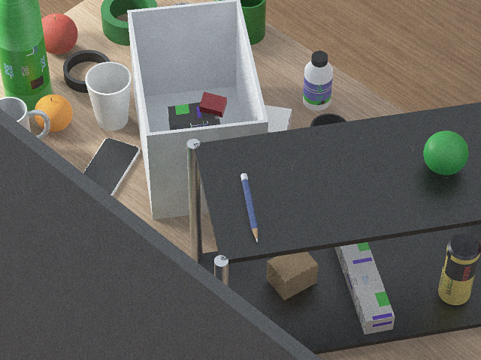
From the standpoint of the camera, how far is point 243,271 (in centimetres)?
226.1

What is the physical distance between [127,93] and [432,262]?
0.621 metres

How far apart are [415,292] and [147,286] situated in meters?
0.564

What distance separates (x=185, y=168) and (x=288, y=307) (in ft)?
0.950

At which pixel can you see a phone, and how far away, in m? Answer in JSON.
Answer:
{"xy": [111, 163], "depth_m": 2.416}

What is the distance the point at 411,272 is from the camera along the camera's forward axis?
2263 mm

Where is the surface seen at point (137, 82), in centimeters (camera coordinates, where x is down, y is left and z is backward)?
(-16.5, 17.4, -227.7)

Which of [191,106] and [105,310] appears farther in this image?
[191,106]

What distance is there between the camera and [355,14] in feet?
11.995

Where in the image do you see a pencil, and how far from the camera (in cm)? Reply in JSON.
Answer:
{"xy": [249, 205], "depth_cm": 197.7}

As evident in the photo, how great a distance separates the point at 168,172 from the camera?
2254 mm

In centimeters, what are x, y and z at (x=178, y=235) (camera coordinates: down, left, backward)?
(9.5, 10.7, -232.4)

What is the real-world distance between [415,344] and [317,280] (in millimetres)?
197

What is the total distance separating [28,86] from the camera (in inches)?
96.89

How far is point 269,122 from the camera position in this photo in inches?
95.80

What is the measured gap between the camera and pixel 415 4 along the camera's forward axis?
3682 mm

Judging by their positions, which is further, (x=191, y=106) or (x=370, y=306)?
(x=191, y=106)

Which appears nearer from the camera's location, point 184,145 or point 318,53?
point 184,145

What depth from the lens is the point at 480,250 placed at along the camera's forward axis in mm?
2131
